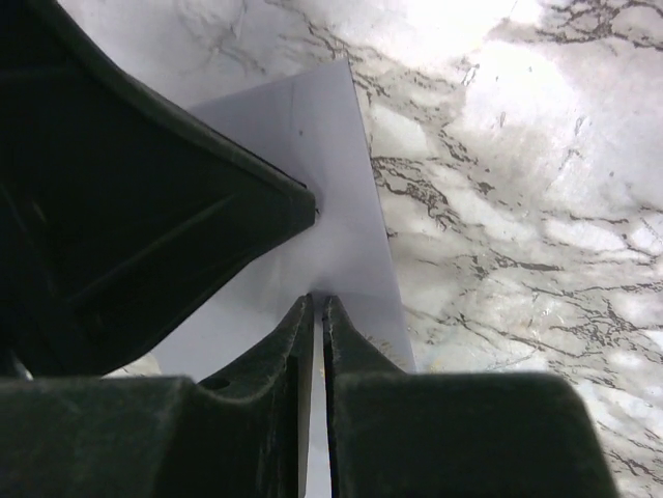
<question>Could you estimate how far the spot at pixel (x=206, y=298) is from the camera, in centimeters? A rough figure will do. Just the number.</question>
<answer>11</answer>
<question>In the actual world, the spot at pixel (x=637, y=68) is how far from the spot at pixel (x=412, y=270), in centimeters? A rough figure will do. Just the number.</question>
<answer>9</answer>
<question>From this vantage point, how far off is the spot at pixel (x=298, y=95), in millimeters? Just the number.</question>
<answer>133</answer>
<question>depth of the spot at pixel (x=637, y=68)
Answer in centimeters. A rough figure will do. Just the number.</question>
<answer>11</answer>
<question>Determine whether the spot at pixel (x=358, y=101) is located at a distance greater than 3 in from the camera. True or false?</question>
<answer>true</answer>
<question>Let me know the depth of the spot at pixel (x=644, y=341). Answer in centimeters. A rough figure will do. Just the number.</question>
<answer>14</answer>
